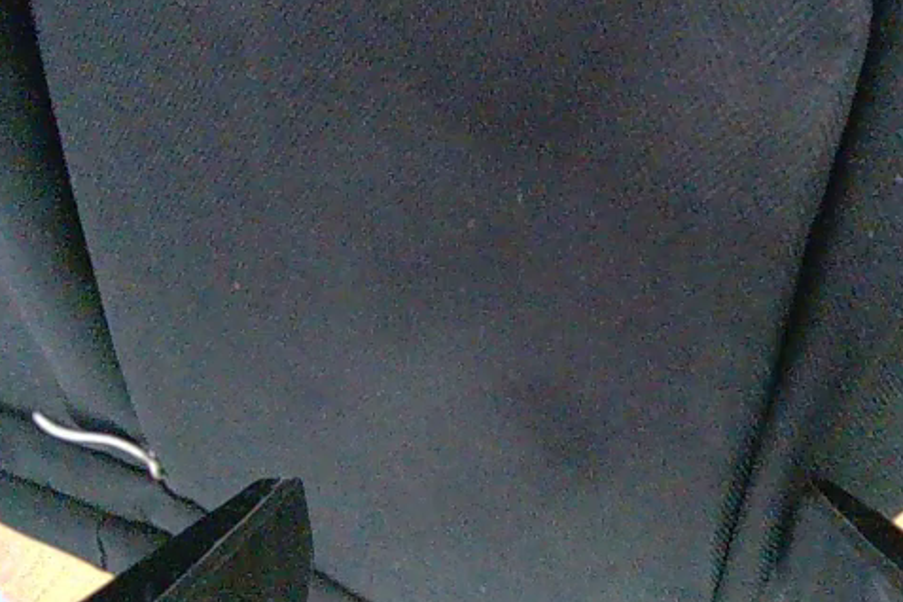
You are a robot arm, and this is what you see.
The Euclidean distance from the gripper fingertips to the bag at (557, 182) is 0.044 metres.
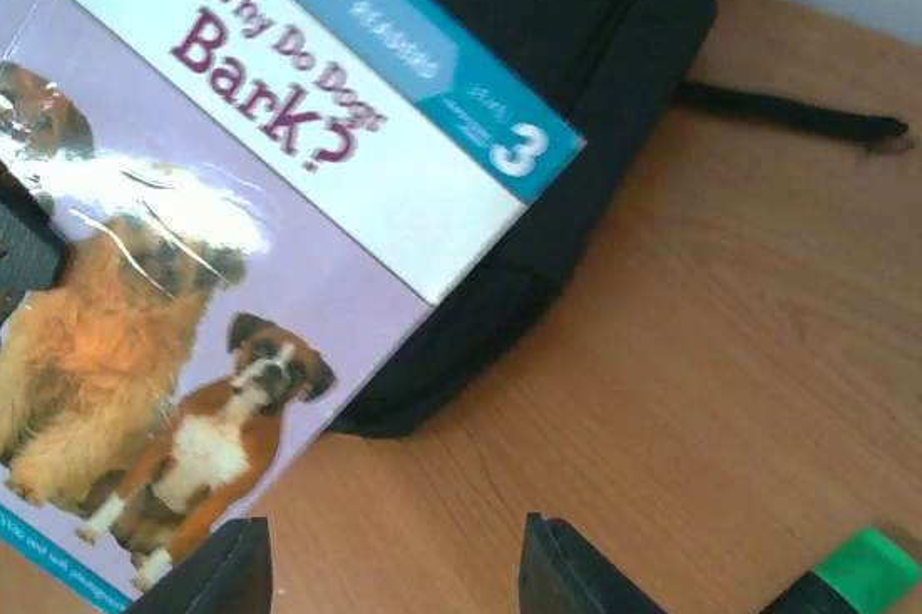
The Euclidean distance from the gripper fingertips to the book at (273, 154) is 0.134 metres.
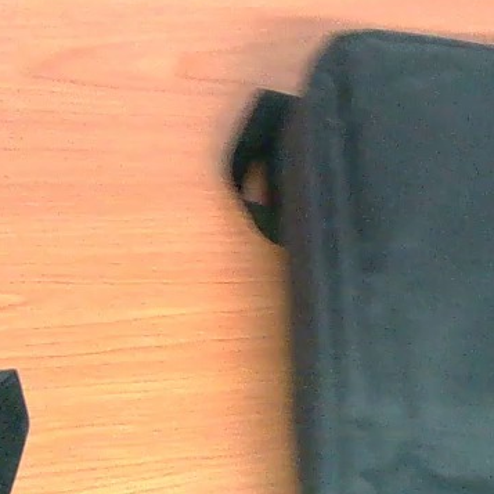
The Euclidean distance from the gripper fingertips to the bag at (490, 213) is 0.261 metres.
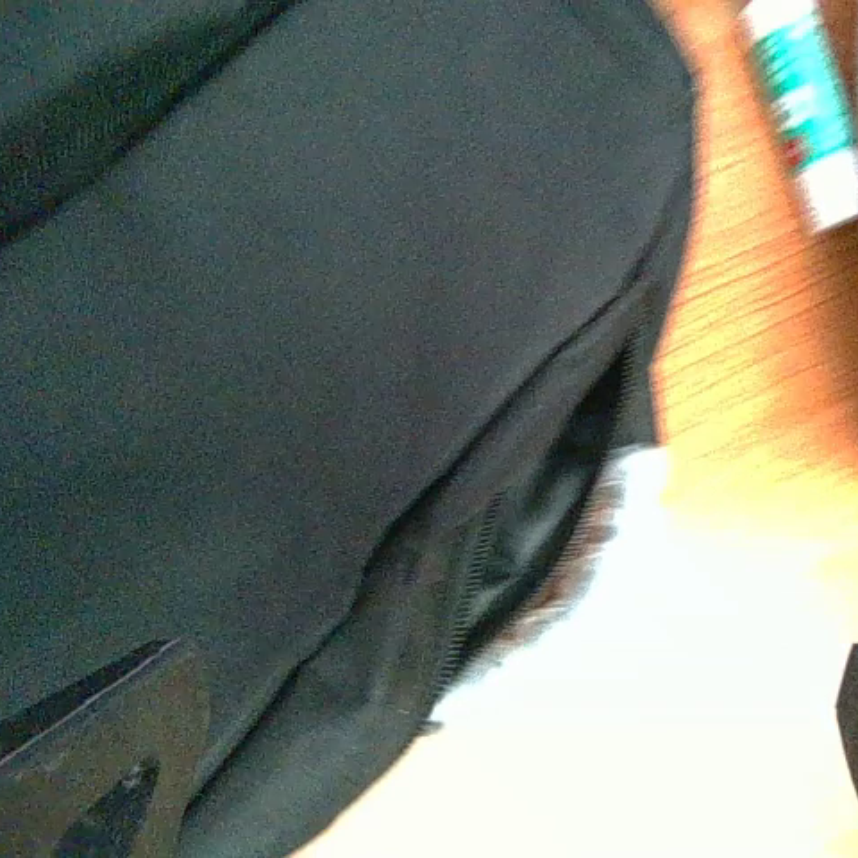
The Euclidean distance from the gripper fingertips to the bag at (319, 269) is 0.105 metres.
